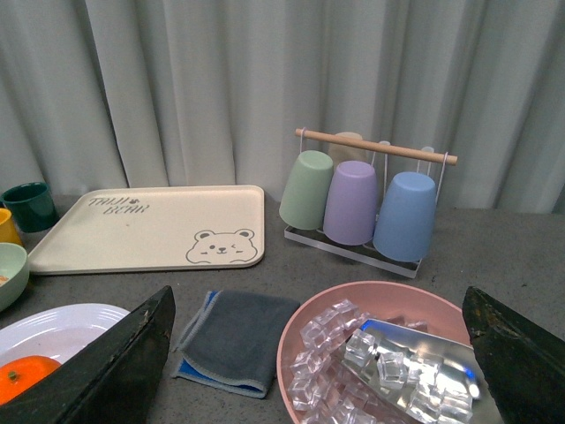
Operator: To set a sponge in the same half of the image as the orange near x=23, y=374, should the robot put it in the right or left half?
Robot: Left.
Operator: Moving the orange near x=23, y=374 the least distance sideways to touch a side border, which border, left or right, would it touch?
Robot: Left.
